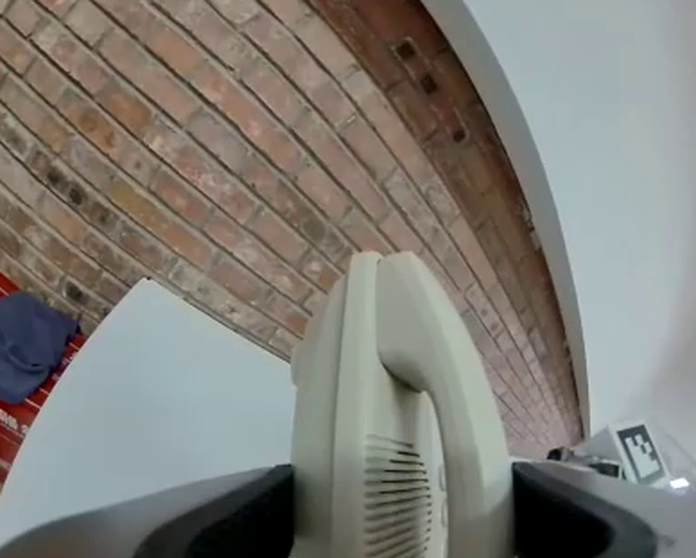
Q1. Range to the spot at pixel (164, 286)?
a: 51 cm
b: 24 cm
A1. a

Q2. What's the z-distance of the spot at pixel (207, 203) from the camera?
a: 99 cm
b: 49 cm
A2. b

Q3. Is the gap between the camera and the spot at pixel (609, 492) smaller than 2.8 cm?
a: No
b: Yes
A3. a

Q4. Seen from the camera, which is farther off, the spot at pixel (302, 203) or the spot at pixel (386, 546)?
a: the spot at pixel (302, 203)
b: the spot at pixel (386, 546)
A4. a

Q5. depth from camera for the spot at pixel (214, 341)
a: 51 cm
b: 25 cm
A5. a

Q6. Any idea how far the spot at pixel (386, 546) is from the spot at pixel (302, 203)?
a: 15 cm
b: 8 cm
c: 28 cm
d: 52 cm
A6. d

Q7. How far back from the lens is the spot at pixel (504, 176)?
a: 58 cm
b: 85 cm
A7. a

